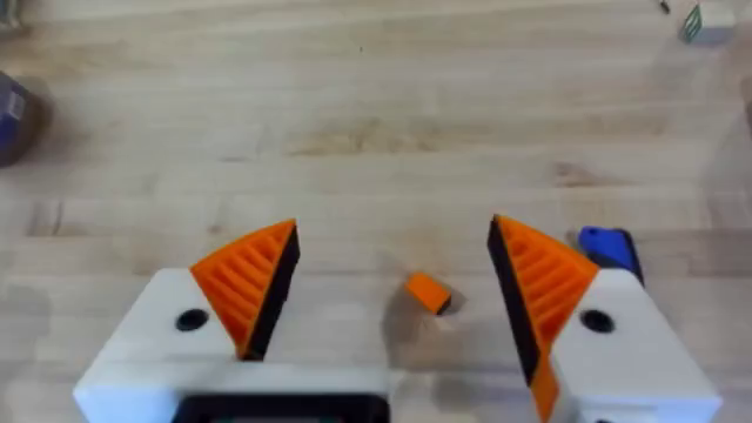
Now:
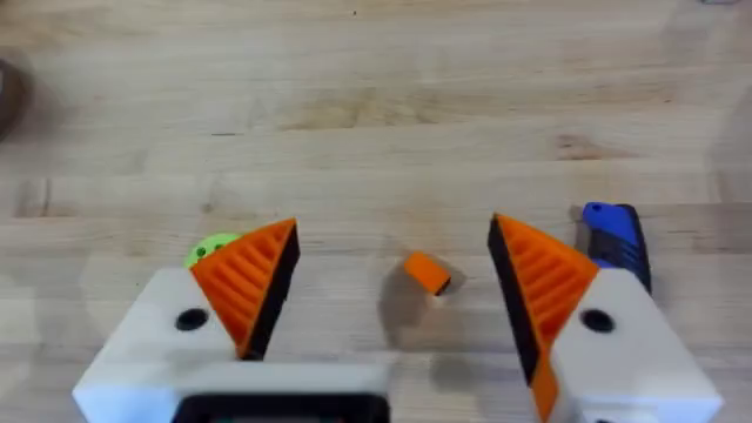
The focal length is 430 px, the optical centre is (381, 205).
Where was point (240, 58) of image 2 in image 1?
[251, 88]
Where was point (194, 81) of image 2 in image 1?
[207, 109]
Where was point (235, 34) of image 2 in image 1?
[247, 66]
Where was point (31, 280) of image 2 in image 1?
[36, 298]
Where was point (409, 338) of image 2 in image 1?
[410, 357]
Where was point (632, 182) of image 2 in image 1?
[626, 208]
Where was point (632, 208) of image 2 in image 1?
[627, 232]
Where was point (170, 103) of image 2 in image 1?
[183, 130]
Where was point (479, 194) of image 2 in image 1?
[479, 218]
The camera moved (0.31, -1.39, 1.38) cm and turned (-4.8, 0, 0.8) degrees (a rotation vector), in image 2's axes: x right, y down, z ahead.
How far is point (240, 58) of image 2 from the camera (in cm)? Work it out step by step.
Same point in image 1: (251, 88)
Lens distortion: small
Without the rotation = (251, 88) rotated by (4.8, 0, -0.8) degrees = (246, 50)
Parallax in y = 50 - 58 = -8 px, too small to triangulate
Depth ~ 50.1 cm
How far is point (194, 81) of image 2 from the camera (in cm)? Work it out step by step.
Same point in image 1: (207, 109)
Lens distortion: small
Without the rotation = (207, 109) rotated by (4.8, 0, -0.8) degrees = (201, 73)
Parallax in y = 73 - 81 = -8 px, too small to triangulate
Depth ~ 50.3 cm
